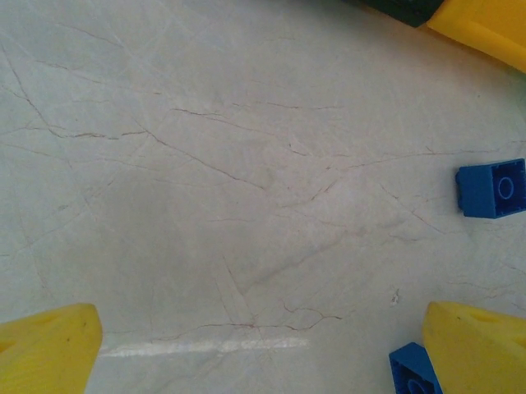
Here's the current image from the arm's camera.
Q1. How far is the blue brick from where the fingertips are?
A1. 0.17 m

